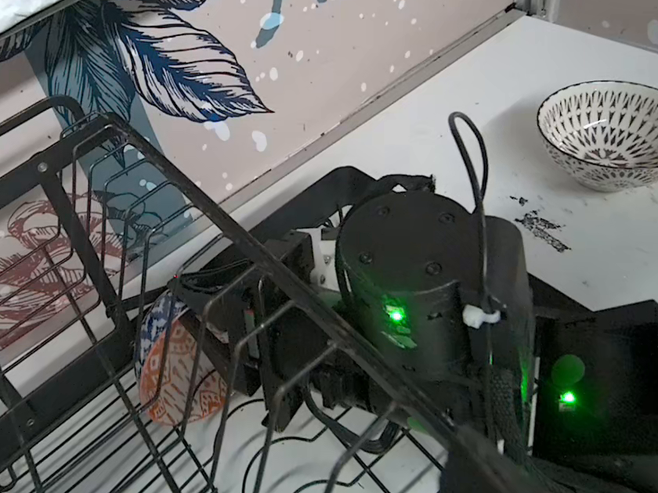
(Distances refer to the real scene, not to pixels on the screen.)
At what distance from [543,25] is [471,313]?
2.052ft

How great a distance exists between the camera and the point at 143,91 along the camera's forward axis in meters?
0.494

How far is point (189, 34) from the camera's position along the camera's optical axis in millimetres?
498

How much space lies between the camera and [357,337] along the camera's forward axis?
0.822 feet

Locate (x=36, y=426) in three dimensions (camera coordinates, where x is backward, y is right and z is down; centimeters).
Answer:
(-39.9, -23.1, 13.6)

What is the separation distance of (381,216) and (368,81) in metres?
0.489

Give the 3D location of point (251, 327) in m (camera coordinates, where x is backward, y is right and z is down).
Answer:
(-0.312, -0.047, 0.042)

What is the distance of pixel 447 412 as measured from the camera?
0.277 meters

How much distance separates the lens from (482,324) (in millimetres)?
241

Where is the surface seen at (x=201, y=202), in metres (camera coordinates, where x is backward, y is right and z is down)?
(-0.248, -0.061, -0.019)

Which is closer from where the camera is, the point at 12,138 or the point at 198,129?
the point at 12,138

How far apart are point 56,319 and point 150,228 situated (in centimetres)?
13.7

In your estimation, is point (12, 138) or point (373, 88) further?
point (373, 88)

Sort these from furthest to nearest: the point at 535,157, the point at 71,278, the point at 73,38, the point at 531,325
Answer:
the point at 535,157
the point at 71,278
the point at 73,38
the point at 531,325

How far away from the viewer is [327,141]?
676 mm

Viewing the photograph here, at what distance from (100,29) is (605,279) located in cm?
47.0

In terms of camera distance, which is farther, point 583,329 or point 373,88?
point 373,88

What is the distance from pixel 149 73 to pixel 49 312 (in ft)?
0.885

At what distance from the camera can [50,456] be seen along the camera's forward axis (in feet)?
1.366

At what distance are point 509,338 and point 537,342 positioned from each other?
0.061 metres

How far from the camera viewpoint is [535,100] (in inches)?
25.90

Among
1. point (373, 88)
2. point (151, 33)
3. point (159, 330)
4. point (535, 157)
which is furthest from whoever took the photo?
point (373, 88)

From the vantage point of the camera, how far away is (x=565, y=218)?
0.555 m
